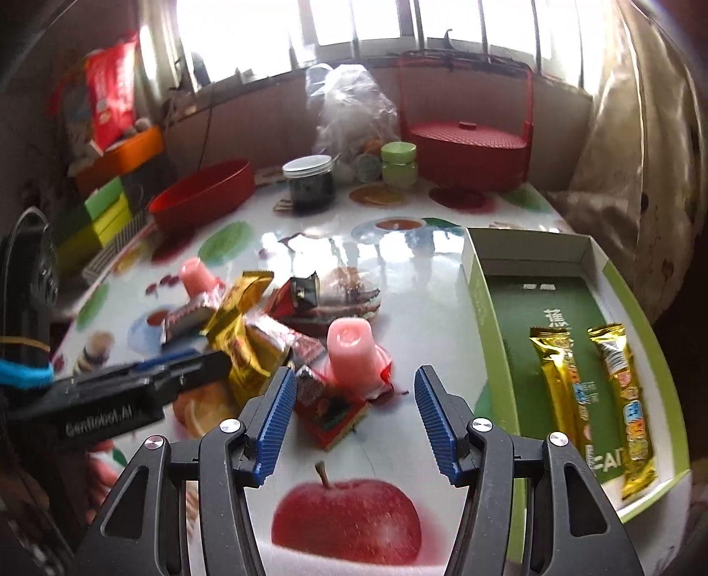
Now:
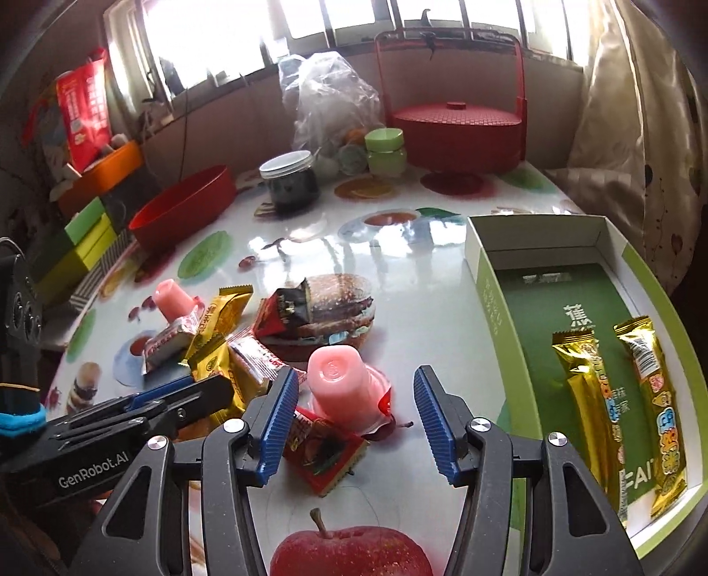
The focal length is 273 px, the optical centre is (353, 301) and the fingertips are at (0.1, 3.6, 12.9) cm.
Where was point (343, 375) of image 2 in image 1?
[356, 341]
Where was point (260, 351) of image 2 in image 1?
[280, 326]
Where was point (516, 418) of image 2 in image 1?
[495, 399]
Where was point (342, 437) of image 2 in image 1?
[348, 399]
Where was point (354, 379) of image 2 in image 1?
[364, 348]
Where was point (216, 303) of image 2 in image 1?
[239, 283]
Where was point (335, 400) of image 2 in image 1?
[348, 362]
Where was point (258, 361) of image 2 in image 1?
[279, 333]
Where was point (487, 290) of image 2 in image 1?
[477, 289]
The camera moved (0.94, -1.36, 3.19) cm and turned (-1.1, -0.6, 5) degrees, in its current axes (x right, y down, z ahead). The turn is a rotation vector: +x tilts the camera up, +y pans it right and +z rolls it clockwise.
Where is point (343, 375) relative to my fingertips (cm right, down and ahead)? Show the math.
Same point in image 1: (356, 341)
Lens distortion: small
Corrected for the turn = (356, 341) rotated by (1.1, 0.6, -5) degrees = (362, 335)
Shift in y = 335 - 375 = -40 px
Pixels from centre = 335 - 301 = 34 px
Depth = (focal length × move down - pixels from centre × move ahead) / shift = (273 × (-1.36) - 34 × 3.19) / (-40) = (-371.28 - 108.46) / (-40) = -479.74 / (-40) = 12.0 cm
Right of the camera ≈ -0.5 cm
Down from the camera ≈ 3.4 cm
Offset = (right, down, depth) - fingertips = (-0.5, 3.4, 12.0) - (0.1, 3.6, 12.9) = (-0.6, -0.2, -0.9) cm
Between the fingers? yes
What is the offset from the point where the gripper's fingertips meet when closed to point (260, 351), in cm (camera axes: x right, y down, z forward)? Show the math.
Same point in image 1: (280, 326)
Lens distortion: too large to triangulate
Estimated depth ≈ 16.2 cm
Right of the camera ≈ -5.8 cm
Down from the camera ≈ 3.2 cm
Offset = (right, down, depth) - fingertips = (-5.8, 3.2, 16.2) - (0.1, 3.6, 12.9) = (-5.9, -0.4, 3.3) cm
Between the fingers? no
